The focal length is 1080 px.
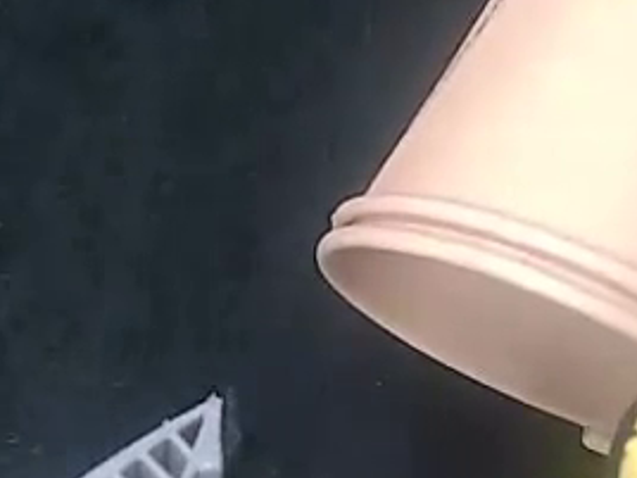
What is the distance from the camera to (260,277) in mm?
205

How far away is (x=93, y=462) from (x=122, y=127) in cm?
6.4

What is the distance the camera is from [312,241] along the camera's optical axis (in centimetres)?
20.6

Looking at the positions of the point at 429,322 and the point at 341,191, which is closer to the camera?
the point at 429,322

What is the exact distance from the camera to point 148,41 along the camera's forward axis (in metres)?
0.21

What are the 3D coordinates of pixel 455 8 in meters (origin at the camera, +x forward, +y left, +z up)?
(0.212, -0.027, 0.045)

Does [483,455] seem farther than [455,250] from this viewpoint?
Yes

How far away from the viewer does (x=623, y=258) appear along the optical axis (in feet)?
0.46

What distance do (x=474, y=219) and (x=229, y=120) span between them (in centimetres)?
8.1

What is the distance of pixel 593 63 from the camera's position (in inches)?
5.91

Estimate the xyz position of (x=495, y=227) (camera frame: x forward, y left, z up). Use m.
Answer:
(0.139, -0.023, 0.002)

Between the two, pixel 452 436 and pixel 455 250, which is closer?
pixel 455 250

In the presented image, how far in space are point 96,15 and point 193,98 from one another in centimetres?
2.5

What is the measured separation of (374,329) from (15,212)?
72mm

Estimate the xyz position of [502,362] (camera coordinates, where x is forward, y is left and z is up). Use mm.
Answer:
(169, -29, -19)

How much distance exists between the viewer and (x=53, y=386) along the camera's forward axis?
0.20 m

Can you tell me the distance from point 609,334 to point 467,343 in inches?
1.27

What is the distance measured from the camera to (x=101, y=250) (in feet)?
0.68

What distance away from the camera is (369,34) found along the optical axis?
8.30 inches

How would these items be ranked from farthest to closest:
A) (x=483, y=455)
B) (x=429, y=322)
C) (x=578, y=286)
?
(x=483, y=455) > (x=429, y=322) > (x=578, y=286)

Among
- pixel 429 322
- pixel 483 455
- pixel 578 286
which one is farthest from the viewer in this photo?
pixel 483 455

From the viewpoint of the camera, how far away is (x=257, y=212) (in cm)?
20.7
